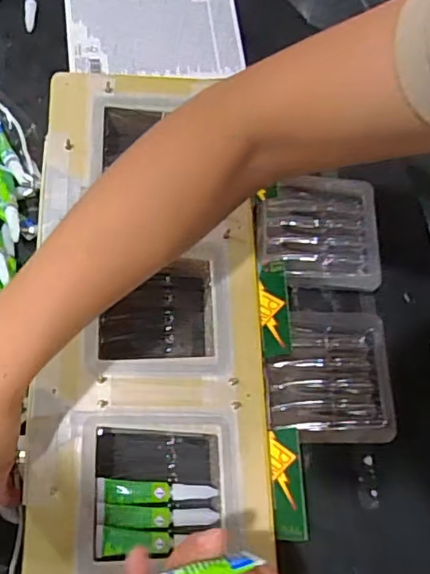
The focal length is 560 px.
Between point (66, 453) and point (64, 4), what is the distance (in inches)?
17.48

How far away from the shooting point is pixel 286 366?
45.8cm

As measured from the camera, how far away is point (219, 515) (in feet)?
1.237

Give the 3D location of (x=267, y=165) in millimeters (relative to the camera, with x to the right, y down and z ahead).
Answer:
(29, -70, 336)

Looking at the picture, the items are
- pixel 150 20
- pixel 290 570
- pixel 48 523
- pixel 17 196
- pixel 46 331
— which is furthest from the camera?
pixel 150 20

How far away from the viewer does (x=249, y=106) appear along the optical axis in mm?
320

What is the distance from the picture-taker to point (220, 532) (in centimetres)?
37.1

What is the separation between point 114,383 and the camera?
0.394 meters

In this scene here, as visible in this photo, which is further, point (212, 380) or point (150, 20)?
point (150, 20)

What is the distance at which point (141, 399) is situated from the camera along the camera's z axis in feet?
1.293

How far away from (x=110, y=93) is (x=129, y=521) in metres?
0.347

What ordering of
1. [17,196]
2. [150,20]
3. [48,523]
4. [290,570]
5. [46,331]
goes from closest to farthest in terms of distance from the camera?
[46,331]
[48,523]
[290,570]
[17,196]
[150,20]

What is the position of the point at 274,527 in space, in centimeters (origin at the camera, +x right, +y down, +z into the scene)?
(3.9, 16.4, 37.9)

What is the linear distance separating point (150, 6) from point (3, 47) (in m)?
0.154

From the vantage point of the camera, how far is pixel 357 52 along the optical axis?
30.7 centimetres

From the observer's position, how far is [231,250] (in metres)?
0.452

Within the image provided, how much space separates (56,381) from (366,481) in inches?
9.79

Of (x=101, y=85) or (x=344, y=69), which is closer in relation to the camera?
(x=344, y=69)

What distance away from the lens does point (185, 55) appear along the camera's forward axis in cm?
55.3

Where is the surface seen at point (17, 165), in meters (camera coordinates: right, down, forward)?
(-0.172, -0.105, 0.472)

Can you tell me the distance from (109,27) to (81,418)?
38.7 cm

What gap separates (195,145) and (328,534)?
0.959 ft

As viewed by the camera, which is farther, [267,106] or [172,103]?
[172,103]
